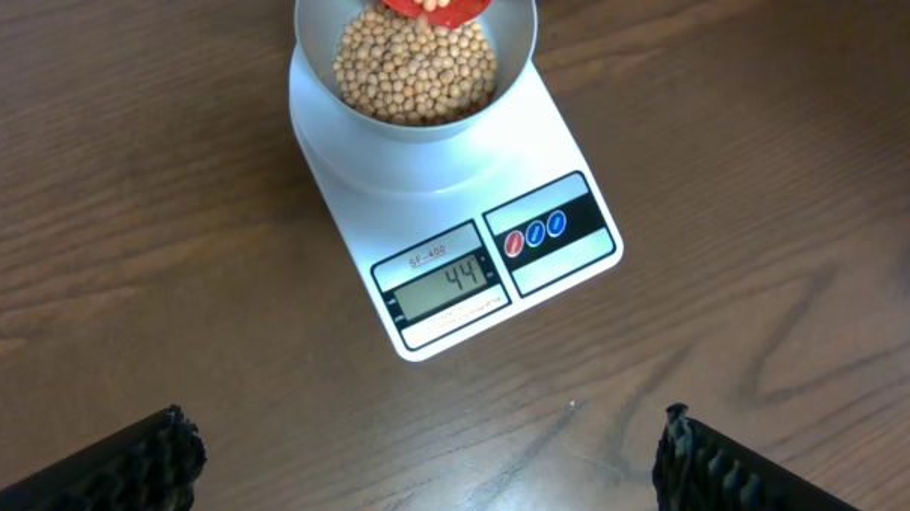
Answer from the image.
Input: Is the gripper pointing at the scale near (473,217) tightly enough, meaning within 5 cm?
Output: Yep
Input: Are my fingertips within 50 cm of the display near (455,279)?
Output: Yep
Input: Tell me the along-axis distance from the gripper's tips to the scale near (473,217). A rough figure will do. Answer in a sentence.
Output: It's 20 cm.
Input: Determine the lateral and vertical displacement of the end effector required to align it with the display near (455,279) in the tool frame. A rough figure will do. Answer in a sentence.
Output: It's 1 cm right and 6 cm down.
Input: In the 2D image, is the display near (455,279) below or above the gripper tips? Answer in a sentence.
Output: In the 2D image, the display near (455,279) is above the gripper tips.
